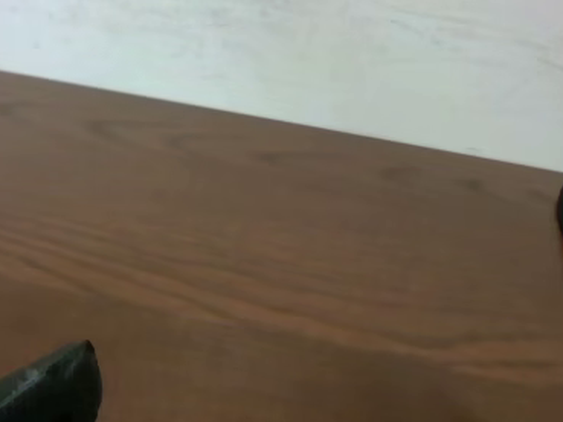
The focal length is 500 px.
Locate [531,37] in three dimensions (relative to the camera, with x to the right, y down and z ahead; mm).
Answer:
(259, -180, 482)

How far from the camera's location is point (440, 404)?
0.284m

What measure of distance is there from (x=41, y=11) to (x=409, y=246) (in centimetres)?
51.5

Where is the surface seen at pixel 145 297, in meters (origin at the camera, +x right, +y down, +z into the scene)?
(-0.089, 0.058, 0.342)

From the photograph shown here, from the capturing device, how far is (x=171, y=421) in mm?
268

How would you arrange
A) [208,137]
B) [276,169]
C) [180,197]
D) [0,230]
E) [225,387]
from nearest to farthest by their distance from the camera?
1. [225,387]
2. [0,230]
3. [180,197]
4. [276,169]
5. [208,137]

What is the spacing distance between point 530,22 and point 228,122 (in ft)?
1.141

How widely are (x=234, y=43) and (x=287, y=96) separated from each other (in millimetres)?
85

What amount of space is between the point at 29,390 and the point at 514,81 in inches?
21.42

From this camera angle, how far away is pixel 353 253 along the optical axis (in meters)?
0.398

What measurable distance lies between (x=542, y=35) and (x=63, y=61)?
561 mm

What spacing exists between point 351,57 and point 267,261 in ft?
0.912

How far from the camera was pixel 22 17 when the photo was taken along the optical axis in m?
0.624

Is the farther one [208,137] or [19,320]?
[208,137]

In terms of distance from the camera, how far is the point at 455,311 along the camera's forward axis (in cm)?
34.9

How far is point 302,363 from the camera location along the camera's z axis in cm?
30.4

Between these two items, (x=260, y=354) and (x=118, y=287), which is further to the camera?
(x=118, y=287)

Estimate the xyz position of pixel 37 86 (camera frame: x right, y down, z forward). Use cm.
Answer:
(-29.6, -15.3, 63.6)

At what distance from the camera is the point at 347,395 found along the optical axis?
0.938ft

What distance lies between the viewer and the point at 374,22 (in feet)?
1.694

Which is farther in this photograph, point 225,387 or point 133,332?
point 133,332

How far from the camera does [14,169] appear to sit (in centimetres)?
46.6

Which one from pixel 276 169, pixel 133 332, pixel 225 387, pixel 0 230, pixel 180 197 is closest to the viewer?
pixel 225 387
